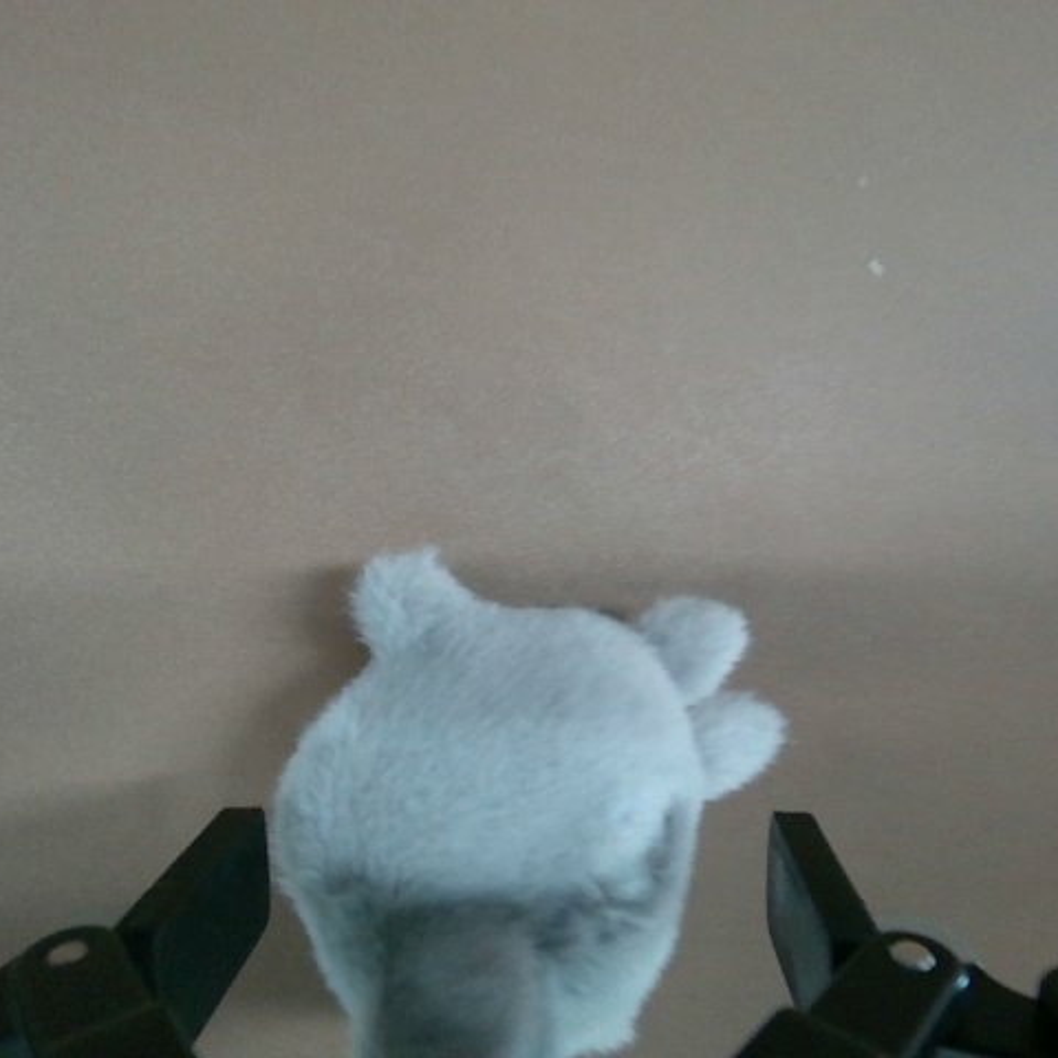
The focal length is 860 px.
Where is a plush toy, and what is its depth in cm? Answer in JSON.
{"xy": [488, 805], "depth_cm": 14.0}
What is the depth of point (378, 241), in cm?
19.7
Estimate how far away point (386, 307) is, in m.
0.198
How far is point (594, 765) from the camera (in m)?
0.146
